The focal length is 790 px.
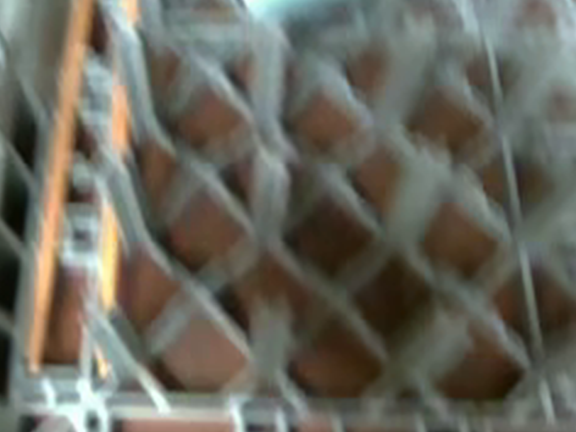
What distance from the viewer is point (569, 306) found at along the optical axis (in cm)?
34.2

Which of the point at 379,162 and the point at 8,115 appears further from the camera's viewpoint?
the point at 379,162

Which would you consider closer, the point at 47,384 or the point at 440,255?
the point at 47,384

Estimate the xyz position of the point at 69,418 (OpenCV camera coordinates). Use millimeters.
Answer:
(-84, 77, 303)

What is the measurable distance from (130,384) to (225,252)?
68 millimetres

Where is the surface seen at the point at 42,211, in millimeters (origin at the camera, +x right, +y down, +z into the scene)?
(-104, -2, 327)

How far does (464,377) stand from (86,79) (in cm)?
20.5

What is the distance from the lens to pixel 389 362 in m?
0.33

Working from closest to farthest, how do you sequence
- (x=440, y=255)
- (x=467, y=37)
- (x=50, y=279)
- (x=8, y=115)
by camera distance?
(x=8, y=115) → (x=50, y=279) → (x=440, y=255) → (x=467, y=37)

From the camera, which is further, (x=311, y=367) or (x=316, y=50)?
(x=316, y=50)

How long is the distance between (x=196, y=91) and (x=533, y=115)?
0.493 feet

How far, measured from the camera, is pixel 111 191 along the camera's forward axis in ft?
1.08

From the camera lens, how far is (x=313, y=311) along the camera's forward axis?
335 mm

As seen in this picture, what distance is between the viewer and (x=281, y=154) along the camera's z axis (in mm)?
356

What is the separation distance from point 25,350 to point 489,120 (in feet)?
0.72

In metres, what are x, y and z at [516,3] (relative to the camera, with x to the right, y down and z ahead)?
(0.100, -0.095, 0.359)

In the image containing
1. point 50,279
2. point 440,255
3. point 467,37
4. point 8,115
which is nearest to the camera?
point 8,115

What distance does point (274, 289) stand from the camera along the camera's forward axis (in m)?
0.34

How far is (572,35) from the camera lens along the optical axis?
380 millimetres

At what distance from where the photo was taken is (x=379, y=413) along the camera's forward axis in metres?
0.32

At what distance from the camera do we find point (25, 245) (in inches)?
12.61

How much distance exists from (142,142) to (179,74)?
0.04 metres

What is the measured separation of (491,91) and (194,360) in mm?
177
